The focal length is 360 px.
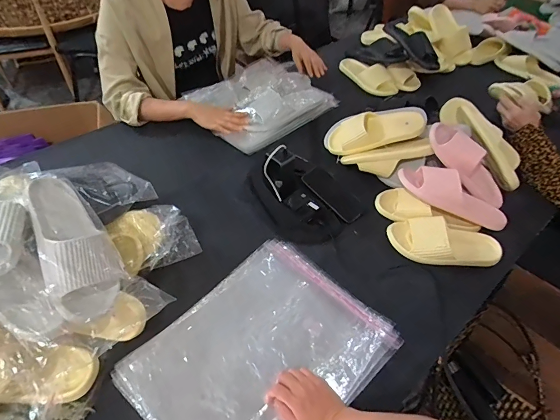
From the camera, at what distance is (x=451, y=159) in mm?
870

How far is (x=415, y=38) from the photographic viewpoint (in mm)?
1241

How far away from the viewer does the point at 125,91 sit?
1.063 meters

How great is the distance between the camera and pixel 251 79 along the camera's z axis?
1175 millimetres

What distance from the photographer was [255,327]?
0.654 metres

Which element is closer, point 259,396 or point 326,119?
point 259,396

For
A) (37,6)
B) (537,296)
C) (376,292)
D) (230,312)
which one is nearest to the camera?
(230,312)

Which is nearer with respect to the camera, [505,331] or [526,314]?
[505,331]

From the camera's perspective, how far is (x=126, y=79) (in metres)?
1.032

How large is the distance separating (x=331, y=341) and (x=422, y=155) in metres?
0.534

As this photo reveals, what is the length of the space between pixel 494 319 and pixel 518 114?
63.5 cm

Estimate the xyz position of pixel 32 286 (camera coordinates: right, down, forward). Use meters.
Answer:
(-0.389, 0.120, 0.557)

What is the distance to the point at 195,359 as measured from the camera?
603 mm

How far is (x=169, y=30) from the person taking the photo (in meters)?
1.097

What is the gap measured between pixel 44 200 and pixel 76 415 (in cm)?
34.5

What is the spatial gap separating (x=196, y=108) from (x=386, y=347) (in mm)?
806

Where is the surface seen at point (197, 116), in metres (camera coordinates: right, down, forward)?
(-0.244, -0.275, 1.043)

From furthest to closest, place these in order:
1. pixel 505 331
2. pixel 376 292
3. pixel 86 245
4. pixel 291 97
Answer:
pixel 505 331 → pixel 291 97 → pixel 376 292 → pixel 86 245

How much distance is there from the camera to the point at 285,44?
4.148ft

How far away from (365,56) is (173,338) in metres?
1.192

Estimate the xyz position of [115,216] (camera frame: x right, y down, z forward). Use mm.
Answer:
(-326, 13, 702)

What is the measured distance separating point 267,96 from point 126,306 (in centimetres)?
72.7

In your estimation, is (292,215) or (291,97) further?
(291,97)
